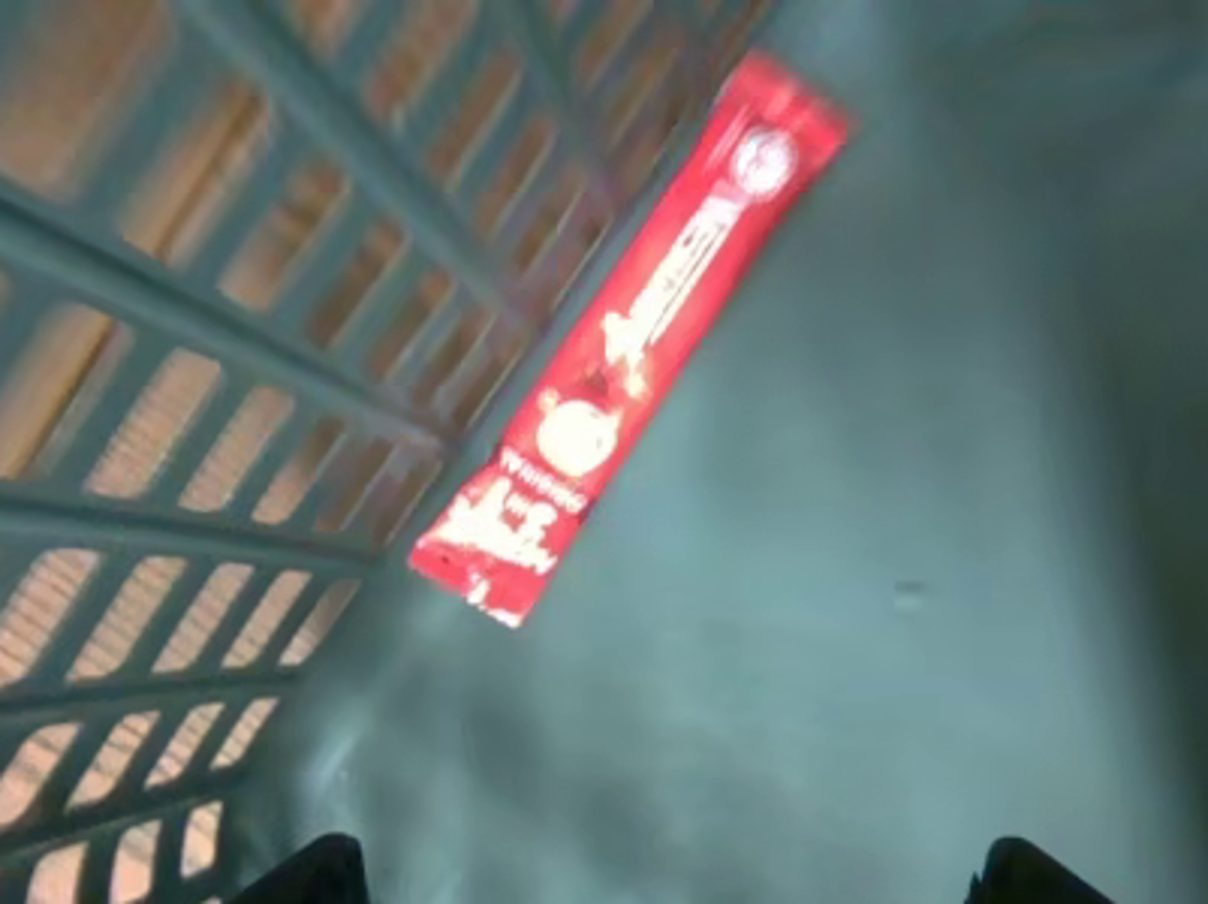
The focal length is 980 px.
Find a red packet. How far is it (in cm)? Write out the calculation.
Pixel: (489, 552)
Opposite edges: (461, 593), (801, 85)
Apparent size = sqrt((801 - 461)^2 + (593 - 85)^2) = 611 px
Actual size: about 15.7 cm
Distance from the camera = focal length * actual size / apparent size = 980 * 15.7 / 611 = 25.2 cm
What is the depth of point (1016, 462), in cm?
25.0
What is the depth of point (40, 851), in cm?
18.9
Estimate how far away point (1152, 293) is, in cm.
24.8
